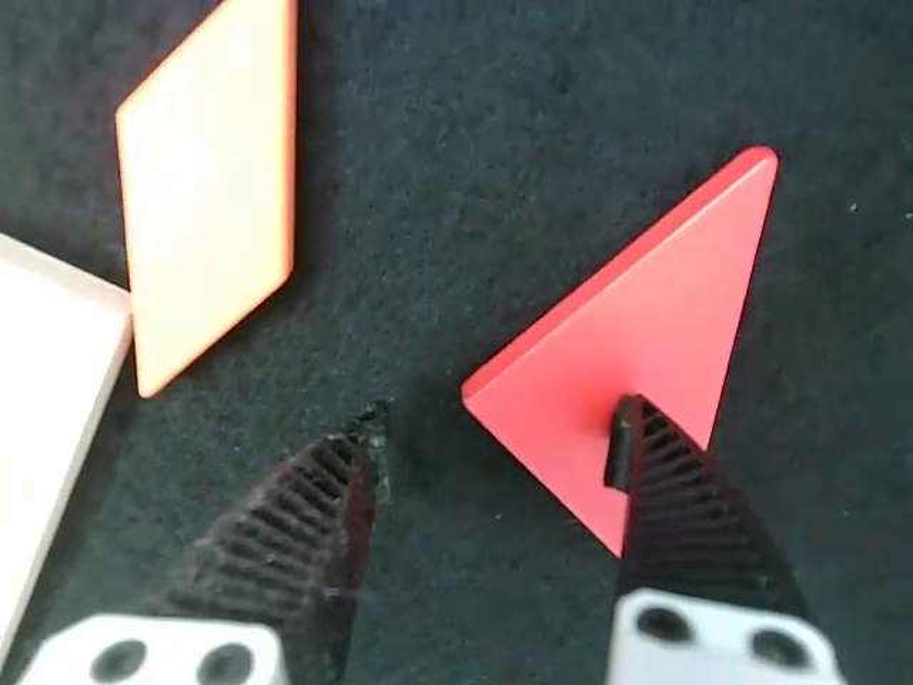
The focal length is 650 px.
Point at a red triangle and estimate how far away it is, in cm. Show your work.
Position in the image: (648, 327)
Edges: (535, 474), (758, 245)
Size in the image = sqrt((758 - 535)**2 + (474 - 245)**2) = 320 px
Real size ~ 5.9 cm
Distance = focal length * real size / size in the image = 650 * 5.9 / 320 = 12.0 cm
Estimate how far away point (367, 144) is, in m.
0.108
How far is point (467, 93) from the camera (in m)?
0.106
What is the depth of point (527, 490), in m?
0.135
